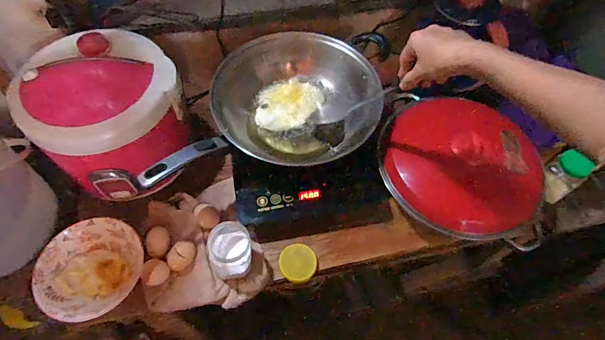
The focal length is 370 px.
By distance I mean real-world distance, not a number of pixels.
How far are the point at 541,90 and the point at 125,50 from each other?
638mm

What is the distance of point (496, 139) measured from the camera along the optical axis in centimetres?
69.2

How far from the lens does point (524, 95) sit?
1.192 ft

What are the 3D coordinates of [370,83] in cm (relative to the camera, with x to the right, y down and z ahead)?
(13.9, -17.7, 74.8)

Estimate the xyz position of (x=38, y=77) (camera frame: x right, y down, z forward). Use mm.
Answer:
(-437, -154, 604)

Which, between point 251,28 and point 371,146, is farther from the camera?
point 251,28

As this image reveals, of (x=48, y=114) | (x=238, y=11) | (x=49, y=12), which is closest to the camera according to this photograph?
(x=48, y=114)

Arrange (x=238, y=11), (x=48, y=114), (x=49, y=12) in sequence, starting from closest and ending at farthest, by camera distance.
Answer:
1. (x=48, y=114)
2. (x=49, y=12)
3. (x=238, y=11)

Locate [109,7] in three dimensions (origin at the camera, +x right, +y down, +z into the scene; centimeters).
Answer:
(-41.5, -34.8, 78.3)

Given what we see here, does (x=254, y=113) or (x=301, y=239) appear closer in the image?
(x=301, y=239)

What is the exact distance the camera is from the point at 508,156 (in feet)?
2.261

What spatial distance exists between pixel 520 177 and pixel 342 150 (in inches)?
13.33

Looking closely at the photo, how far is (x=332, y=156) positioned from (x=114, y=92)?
0.443 metres

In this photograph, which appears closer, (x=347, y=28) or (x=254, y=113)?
(x=254, y=113)

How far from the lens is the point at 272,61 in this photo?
2.381ft

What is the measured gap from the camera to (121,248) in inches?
26.91

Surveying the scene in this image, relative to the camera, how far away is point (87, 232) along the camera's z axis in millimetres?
680

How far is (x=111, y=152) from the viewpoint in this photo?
636 mm

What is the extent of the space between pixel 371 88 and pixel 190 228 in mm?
462

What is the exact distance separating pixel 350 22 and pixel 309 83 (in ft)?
0.659

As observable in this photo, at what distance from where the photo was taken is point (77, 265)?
65.5 centimetres

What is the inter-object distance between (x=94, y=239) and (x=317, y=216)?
0.424 metres

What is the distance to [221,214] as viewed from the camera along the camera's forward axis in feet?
2.369
